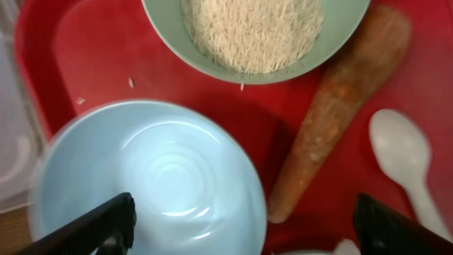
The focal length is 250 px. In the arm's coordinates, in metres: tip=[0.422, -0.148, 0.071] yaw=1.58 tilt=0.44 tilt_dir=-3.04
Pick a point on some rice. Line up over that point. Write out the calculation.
Rice: pixel (253, 17)
Going straight down, the gripper lands at: (249, 164)
Error right in the image ~ 0.002 m
Error up in the image ~ 0.095 m
Image right, in the arm's axes = (cos(yaw), sin(yaw)) = (cos(1.58), sin(1.58)) = (-0.009, 1.000)
Image up, in the arm's axes = (-sin(yaw), cos(yaw)) = (-1.000, -0.009)
Move = error right * image right + error up * image up = 0.002 * (-0.009, 1.000) + 0.095 * (-1.000, -0.009) = (-0.095, 0.001) m
Goal = tip + move = (0.422, -0.148) + (-0.095, 0.001) = (0.327, -0.147) m
Length of the move = sqrt((-0.095)**2 + 0.001**2) = 0.095 m
Lined up before moving (within 0.02 m)? 0.095 >= 0.02, so no
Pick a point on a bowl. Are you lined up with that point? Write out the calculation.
Bowl: pixel (143, 148)
Going straight down, the gripper lands at: (249, 164)
Error right in the image ~ -0.069 m
Error up in the image ~ 0.013 m
Image right, in the arm's axes = (cos(yaw), sin(yaw)) = (cos(1.58), sin(1.58)) = (-0.009, 1.000)
Image up, in the arm's axes = (-sin(yaw), cos(yaw)) = (-1.000, -0.009)
Move = error right * image right + error up * image up = -0.069 * (-0.009, 1.000) + 0.013 * (-1.000, -0.009) = (-0.012, -0.069) m
Goal = tip + move = (0.422, -0.148) + (-0.012, -0.069) = (0.410, -0.217) m
Length of the move = sqrt((-0.012)**2 + (-0.069)**2) = 0.070 m
Lined up (within 0.02 m)? 0.070 >= 0.02, so no
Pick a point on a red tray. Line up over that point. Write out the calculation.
Red tray: pixel (89, 44)
Going straight down, the gripper lands at: (249, 164)
Error right in the image ~ -0.112 m
Error up in the image ~ 0.083 m
Image right, in the arm's axes = (cos(yaw), sin(yaw)) = (cos(1.58), sin(1.58)) = (-0.009, 1.000)
Image up, in the arm's axes = (-sin(yaw), cos(yaw)) = (-1.000, -0.009)
Move = error right * image right + error up * image up = -0.112 * (-0.009, 1.000) + 0.083 * (-1.000, -0.009) = (-0.082, -0.113) m
Goal = tip + move = (0.422, -0.148) + (-0.082, -0.113) = (0.340, -0.261) m
Length of the move = sqrt((-0.082)**2 + (-0.113)**2) = 0.140 m
Lined up before moving (within 0.02 m)? 0.140 >= 0.02, so no
